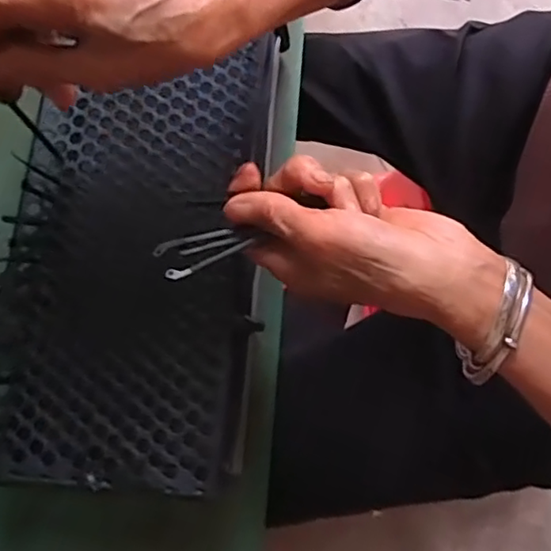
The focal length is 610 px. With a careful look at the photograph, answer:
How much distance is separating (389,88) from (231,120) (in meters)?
0.215

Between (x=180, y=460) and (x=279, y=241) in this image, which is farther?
(x=180, y=460)

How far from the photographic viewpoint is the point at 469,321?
28.8cm

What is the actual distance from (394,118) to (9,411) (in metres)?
0.376

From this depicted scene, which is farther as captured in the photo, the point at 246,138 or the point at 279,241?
the point at 246,138

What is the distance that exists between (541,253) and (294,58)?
0.241 metres

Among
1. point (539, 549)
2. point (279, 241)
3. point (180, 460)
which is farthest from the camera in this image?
point (539, 549)

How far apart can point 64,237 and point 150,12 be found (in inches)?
6.72

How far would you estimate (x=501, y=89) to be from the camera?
20.23 inches

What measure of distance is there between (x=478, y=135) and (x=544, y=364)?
293 millimetres

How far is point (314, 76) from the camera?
55.4 cm

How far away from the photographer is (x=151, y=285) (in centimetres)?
38.7

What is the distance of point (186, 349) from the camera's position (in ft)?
1.263

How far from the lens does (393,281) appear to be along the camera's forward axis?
28.9 cm

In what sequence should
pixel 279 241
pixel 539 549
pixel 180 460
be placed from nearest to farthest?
pixel 279 241 → pixel 180 460 → pixel 539 549

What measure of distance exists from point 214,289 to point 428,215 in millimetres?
143

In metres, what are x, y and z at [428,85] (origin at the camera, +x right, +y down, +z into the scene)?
(0.142, -0.177, 0.534)

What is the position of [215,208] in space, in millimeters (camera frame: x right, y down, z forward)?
(-36, -45, 386)

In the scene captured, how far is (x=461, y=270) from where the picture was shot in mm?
289

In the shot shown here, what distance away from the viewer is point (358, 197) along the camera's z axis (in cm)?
33.7

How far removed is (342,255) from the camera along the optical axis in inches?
11.72

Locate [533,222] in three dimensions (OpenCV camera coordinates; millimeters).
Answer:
(187, -40, 427)
